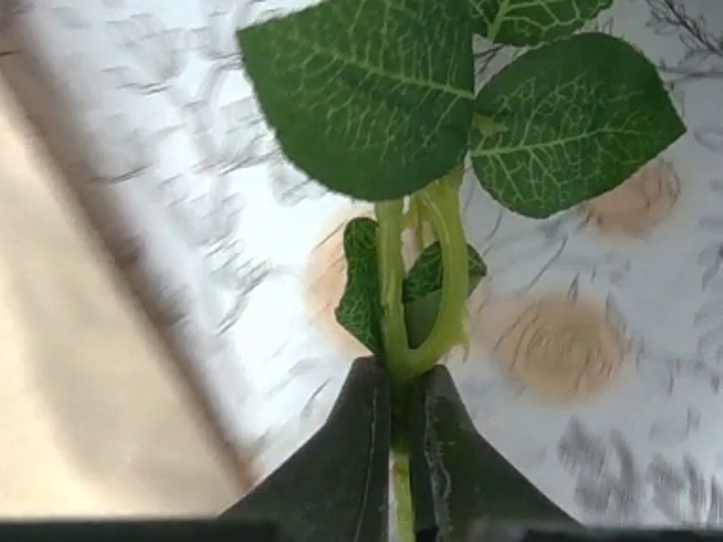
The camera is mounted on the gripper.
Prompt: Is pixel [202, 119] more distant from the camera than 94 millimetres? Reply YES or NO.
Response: YES

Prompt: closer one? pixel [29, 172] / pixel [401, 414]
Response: pixel [401, 414]

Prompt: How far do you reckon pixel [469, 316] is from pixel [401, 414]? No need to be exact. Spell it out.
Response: seventy-four millimetres

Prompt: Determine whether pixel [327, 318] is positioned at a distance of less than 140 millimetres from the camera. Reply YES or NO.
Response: NO

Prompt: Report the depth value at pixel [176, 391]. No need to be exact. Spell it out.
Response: two hundred four millimetres

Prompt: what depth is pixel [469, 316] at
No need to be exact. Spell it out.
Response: one hundred eighty-seven millimetres

